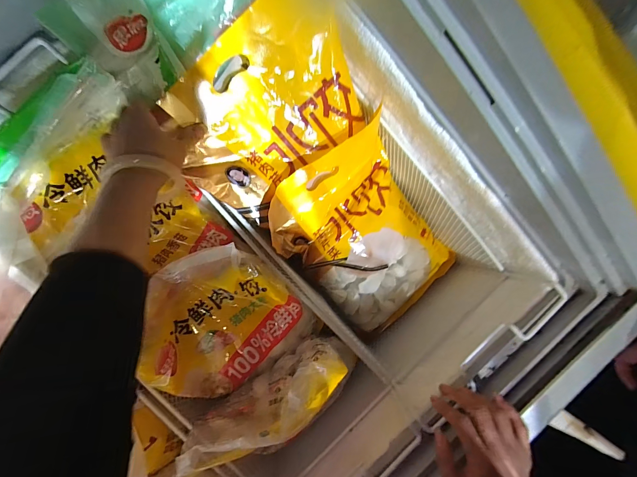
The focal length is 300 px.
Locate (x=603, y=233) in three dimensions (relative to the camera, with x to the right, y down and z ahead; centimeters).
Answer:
(33.4, -0.6, 34.9)

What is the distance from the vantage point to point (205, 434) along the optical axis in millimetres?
424

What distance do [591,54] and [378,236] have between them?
0.327 m

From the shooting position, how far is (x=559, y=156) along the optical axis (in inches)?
12.90

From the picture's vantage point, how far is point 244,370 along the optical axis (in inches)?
18.31

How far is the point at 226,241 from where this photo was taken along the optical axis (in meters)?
0.458

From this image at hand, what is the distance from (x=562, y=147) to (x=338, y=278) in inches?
14.48

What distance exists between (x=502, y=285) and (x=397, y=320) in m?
0.204

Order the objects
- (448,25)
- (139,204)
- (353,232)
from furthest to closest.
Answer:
(353,232) > (448,25) > (139,204)

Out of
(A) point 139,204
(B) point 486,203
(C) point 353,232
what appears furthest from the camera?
(C) point 353,232

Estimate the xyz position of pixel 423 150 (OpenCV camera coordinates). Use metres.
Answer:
(0.162, -0.135, 0.457)

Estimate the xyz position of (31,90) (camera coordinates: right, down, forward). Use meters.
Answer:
(-0.321, -0.166, 0.332)

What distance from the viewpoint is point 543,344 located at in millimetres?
393

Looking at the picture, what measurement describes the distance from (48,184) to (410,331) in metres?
0.598

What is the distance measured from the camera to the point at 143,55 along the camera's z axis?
0.377 m

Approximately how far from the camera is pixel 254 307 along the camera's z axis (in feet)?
1.476

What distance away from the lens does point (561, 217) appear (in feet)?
1.174

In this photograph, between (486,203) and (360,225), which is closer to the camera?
(486,203)

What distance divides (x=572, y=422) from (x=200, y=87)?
0.774 m

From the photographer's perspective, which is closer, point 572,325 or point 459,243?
point 572,325

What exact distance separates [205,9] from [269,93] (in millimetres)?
120

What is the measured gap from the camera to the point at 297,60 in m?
0.389

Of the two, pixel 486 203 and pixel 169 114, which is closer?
pixel 169 114
